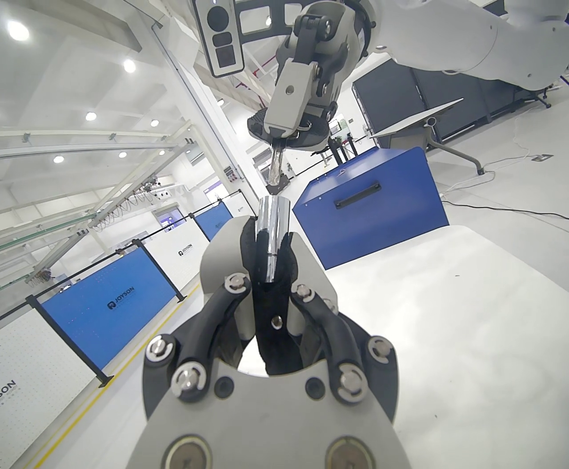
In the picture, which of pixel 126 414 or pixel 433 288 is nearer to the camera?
pixel 433 288

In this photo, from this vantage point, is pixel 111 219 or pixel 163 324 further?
pixel 111 219

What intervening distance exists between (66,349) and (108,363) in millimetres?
528

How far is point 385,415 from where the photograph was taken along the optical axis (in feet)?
0.169

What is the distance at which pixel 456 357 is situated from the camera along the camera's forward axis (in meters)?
0.275

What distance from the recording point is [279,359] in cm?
10.5

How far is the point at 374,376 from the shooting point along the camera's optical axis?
2.52 inches

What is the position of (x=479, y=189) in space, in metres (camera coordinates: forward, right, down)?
(1.761, 1.819, -0.429)

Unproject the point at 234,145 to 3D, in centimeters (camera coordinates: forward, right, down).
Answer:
(518.5, -93.0, -226.5)

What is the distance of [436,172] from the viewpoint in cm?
260.4

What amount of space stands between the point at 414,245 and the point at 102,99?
5.547 metres

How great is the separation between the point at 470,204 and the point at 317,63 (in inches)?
86.63

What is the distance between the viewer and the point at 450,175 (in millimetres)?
2317

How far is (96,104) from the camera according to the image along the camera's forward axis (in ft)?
12.481

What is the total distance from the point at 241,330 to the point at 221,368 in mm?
24

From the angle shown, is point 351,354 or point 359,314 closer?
point 351,354

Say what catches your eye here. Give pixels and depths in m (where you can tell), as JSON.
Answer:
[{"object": "lock", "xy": [273, 222], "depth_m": 0.119}, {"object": "key", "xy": [275, 166]}]

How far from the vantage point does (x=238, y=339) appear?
87mm
